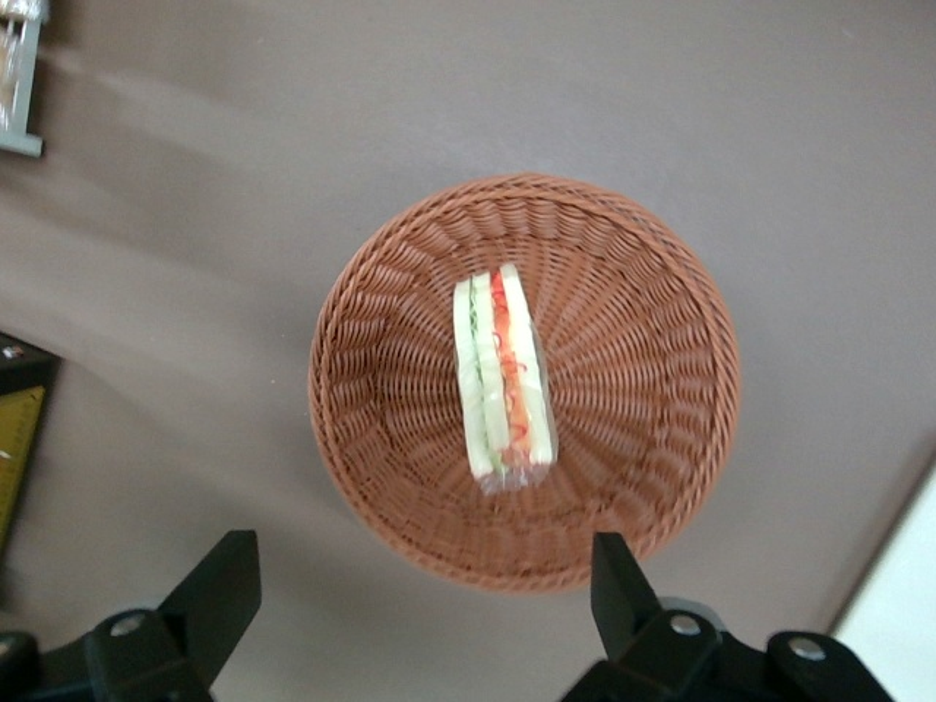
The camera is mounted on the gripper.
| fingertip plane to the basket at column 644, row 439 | 26.0 cm |
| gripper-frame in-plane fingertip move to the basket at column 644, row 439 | Right: 14.4 cm / down: 5.3 cm |
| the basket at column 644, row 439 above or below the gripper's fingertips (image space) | Above |
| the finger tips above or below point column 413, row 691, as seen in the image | Above |
